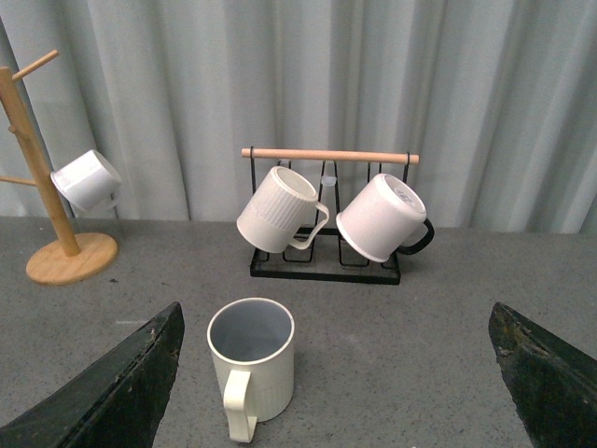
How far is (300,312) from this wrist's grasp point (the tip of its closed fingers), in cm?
40.9

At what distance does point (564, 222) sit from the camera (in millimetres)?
676

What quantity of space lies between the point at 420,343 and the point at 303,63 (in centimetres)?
43.7

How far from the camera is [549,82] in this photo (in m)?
0.564

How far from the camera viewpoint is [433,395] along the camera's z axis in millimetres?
389

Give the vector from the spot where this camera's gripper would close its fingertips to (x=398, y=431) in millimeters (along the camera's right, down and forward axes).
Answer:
(88, 174, 256)

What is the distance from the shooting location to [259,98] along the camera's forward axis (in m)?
0.592

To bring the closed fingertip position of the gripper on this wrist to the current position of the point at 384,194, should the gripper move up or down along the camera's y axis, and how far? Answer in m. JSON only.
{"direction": "up", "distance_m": 0.065}

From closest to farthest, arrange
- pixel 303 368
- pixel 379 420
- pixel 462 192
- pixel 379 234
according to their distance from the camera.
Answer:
pixel 379 420 → pixel 303 368 → pixel 379 234 → pixel 462 192

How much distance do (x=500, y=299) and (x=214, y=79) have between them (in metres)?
0.532

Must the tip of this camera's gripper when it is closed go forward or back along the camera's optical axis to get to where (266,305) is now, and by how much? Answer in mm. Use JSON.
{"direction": "forward", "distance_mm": 282}

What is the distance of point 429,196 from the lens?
0.695 meters

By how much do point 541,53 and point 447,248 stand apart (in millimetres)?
330

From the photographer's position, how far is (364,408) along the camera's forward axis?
37.9 centimetres

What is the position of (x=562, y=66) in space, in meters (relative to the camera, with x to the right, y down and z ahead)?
(0.389, -0.240, 0.546)

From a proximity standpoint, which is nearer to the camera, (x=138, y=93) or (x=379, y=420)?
(x=379, y=420)

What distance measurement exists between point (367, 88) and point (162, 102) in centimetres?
33.3

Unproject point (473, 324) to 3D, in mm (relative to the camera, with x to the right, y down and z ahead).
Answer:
(225, 124, 479)

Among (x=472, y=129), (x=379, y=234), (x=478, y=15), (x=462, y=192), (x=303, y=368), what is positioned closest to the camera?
(x=303, y=368)

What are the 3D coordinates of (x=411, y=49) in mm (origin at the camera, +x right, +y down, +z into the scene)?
(167, -266, 550)

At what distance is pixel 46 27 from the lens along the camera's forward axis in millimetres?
535

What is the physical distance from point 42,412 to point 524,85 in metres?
0.712

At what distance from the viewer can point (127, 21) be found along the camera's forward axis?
52.0 cm

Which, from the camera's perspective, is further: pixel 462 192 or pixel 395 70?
pixel 462 192

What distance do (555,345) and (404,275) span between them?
0.503 meters

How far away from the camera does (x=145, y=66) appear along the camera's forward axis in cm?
55.5

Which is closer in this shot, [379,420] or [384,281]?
[379,420]
